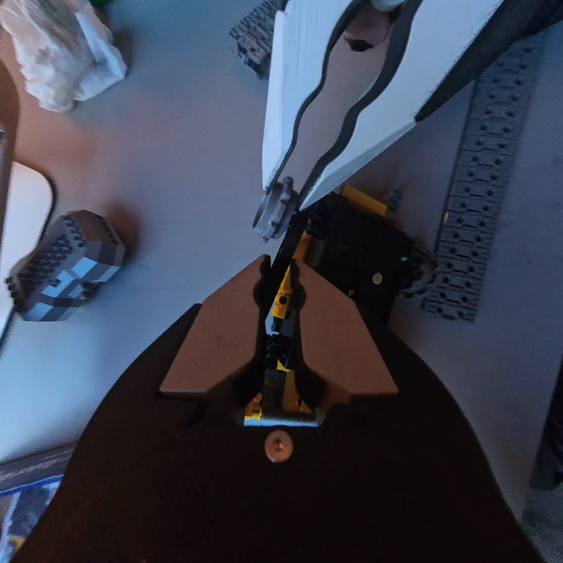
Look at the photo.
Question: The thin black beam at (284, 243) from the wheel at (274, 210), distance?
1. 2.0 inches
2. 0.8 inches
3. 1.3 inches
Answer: 2

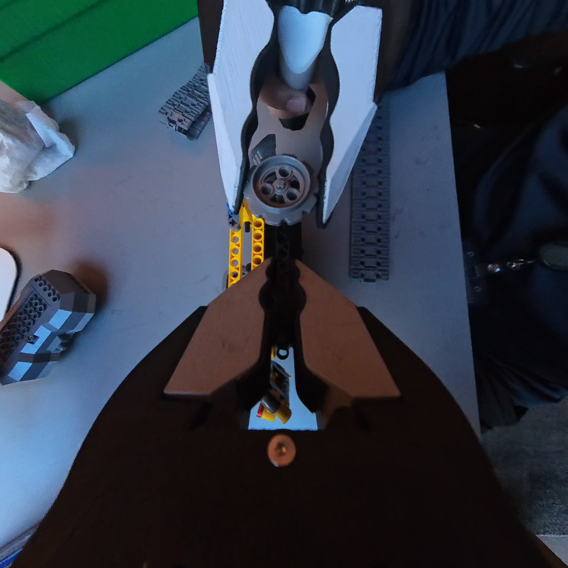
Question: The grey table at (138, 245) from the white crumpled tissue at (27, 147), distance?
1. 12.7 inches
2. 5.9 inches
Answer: 2

